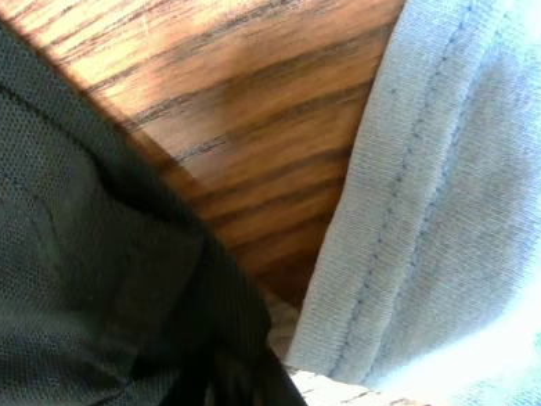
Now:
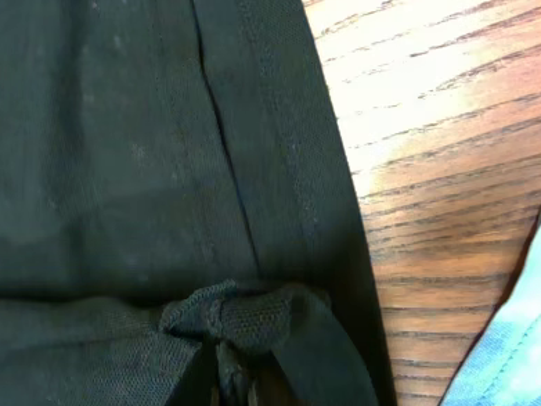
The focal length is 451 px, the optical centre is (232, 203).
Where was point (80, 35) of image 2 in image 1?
out of view
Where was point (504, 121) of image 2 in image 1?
out of view
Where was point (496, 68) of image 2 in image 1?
out of view
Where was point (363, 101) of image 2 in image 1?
out of view
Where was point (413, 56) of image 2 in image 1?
out of view
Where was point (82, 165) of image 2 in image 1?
out of view
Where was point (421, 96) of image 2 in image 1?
out of view
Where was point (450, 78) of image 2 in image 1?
out of view
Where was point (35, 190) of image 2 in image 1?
out of view
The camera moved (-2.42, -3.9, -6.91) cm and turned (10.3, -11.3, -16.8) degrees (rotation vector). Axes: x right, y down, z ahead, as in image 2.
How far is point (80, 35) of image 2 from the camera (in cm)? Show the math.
Match in image 1: out of view, so can't triangulate
Depth by eye ≈ 17.2 cm
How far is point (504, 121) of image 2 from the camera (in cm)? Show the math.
Match in image 1: out of view, so can't triangulate
Depth by eye ≈ 13.2 cm
